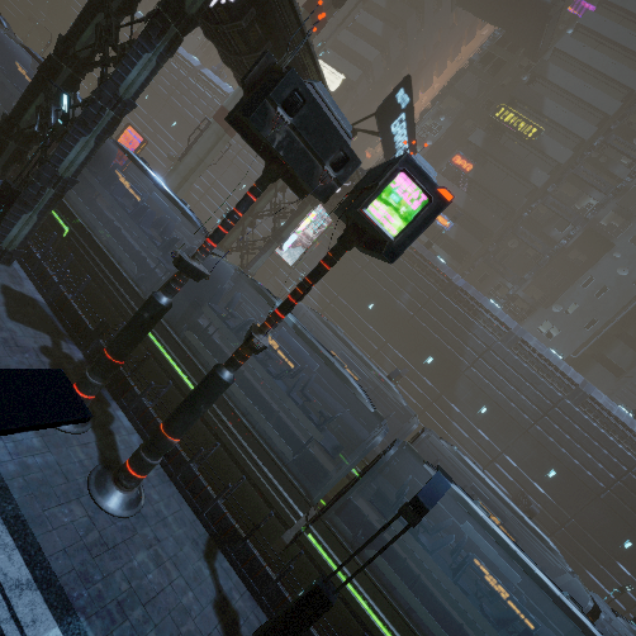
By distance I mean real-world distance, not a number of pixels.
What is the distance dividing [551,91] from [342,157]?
151ft

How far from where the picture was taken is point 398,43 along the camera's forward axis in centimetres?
5227

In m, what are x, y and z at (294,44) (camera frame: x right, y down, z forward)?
(-0.87, -9.57, 14.20)

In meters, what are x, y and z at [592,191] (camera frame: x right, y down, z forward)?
(27.94, -12.97, 43.92)

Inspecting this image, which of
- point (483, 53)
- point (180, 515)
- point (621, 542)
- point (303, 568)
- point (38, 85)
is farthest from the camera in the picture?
point (483, 53)

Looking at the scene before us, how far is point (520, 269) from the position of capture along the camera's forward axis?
152 feet

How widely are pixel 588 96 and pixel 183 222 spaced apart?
42.6 m

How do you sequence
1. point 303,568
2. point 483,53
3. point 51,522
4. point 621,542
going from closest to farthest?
point 51,522 < point 303,568 < point 621,542 < point 483,53

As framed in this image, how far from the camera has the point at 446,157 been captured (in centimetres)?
4820

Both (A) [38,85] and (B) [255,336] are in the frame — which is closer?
(B) [255,336]

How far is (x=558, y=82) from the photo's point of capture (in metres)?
43.1

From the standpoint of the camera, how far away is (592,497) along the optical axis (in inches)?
1193

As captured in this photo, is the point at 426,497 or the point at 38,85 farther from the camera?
the point at 38,85

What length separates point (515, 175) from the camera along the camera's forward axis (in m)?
43.5

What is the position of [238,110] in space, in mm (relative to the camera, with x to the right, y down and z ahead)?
(-1640, -4223, 8169)

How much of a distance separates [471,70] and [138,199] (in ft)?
153

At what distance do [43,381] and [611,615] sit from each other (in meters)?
39.8

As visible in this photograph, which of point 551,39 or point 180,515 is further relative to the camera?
point 551,39

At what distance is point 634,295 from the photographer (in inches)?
1652

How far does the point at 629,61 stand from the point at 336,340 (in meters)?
39.8

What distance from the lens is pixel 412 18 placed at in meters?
50.7

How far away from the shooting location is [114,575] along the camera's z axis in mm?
7505

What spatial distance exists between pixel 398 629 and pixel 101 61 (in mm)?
17253
